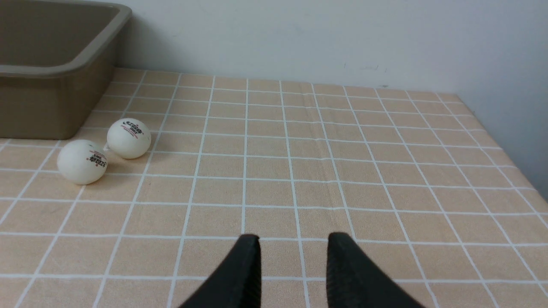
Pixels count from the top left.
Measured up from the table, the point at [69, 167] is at 2.5 cm.
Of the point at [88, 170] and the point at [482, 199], the point at [88, 170] is higher.
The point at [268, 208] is 0.0 cm above the table.
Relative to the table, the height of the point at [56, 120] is 2.8 cm.
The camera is 24.1 cm above the table.
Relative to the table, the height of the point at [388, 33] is 8.2 cm.
